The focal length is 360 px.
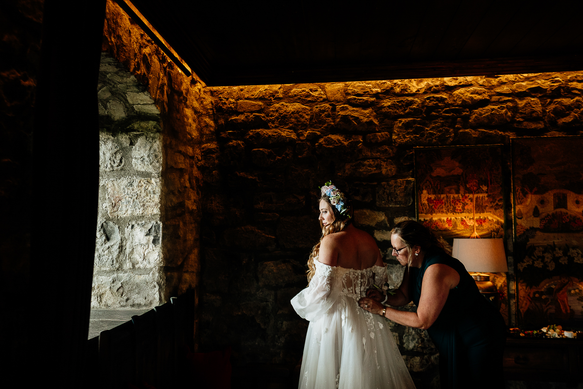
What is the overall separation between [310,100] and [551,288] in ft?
8.70

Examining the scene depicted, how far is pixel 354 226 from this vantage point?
8.84ft

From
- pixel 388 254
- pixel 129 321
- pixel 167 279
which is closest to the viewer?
pixel 129 321

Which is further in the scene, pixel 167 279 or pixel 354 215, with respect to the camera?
pixel 354 215

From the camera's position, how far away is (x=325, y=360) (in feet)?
7.56

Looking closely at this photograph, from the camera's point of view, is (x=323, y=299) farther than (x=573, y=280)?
No

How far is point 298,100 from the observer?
11.3 ft

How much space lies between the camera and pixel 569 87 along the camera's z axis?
10.5 ft

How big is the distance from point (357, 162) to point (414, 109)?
721 mm

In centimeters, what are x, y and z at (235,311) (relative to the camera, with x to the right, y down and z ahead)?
(-52, 108, 330)

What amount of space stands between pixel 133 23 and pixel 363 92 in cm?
201

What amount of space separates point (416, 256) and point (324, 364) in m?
0.91

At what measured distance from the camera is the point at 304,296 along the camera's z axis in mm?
2480

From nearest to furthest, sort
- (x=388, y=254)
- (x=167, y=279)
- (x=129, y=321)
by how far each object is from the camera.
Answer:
(x=129, y=321) → (x=167, y=279) → (x=388, y=254)

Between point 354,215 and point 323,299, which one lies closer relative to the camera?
point 323,299

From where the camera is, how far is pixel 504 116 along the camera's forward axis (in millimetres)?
3230

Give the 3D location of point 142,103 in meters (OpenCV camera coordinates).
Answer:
(-1.08, -0.66, 2.61)

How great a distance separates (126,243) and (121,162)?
2.03ft

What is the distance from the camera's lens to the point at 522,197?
10.3 ft

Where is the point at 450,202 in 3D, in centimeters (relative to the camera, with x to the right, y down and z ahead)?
(141, 7, 319)

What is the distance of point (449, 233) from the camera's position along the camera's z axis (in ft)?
10.4

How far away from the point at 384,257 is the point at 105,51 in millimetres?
2636

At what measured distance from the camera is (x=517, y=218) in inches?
123
